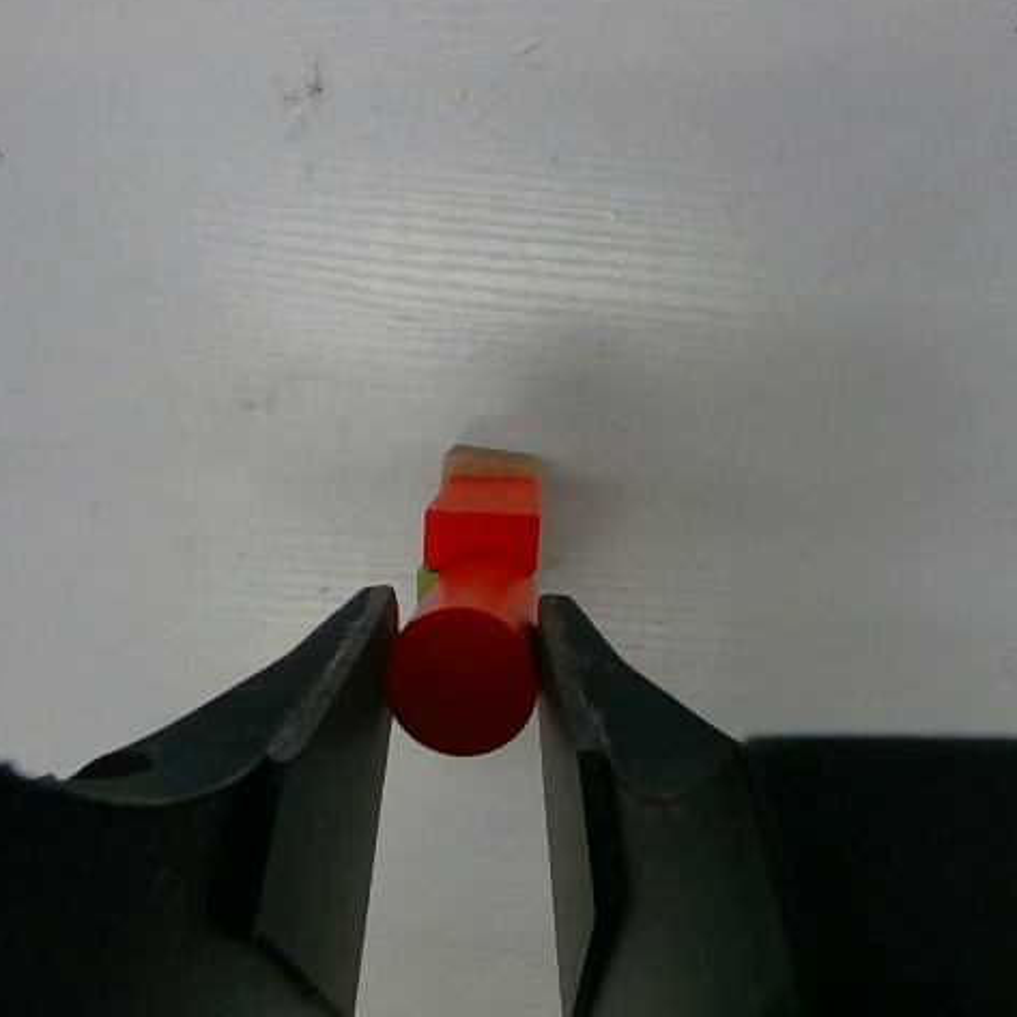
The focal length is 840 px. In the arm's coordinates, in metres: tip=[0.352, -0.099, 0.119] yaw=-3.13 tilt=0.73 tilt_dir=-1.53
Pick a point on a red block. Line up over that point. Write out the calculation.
Red block: at (480, 517)
Spot straight below the gripper: (467, 609)
Offset right in the picture ≈ 0.000 m
Offset up in the picture ≈ 0.012 m
Picture right, in the arm's axes = (cos(yaw), sin(yaw)) = (cos(-3.13), sin(-3.13)) = (-1.000, -0.012)
Picture up, in the arm's axes = (-sin(yaw), cos(yaw)) = (0.012, -1.000)
Move = offset right × picture right + offset up × picture up = 0.000 × (-1.000, -0.012) + 0.012 × (0.012, -1.000) = (0.000, -0.012) m
Target = tip + move = (0.352, -0.099) + (0.000, -0.012) = (0.352, -0.111) m
Distance to move = √(0.000² + (-0.012)²) = 0.012 m
Already lined up (within 0.02 m)? 0.012 < 0.02, so yes
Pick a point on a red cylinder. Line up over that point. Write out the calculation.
Red cylinder: at (461, 667)
Spot straight below the gripper: (467, 609)
Offset right in the picture ≈ 0.000 m
Offset up in the picture ≈ -0.005 m
Picture right, in the arm's axes = (cos(yaw), sin(yaw)) = (cos(-3.13), sin(-3.13)) = (-1.000, -0.012)
Picture up, in the arm's axes = (-sin(yaw), cos(yaw)) = (0.012, -1.000)
Move = offset right × picture right + offset up × picture up = 0.000 × (-1.000, -0.012) + (-0.005) × (0.012, -1.000) = (0.000, 0.005) m
Target = tip + move = (0.352, -0.099) + (0.000, 0.005) = (0.352, -0.094) m
Distance to move = √(0.000² + 0.005²) = 0.005 m
Already lined up (within 0.02 m)? 0.005 < 0.02, so yes
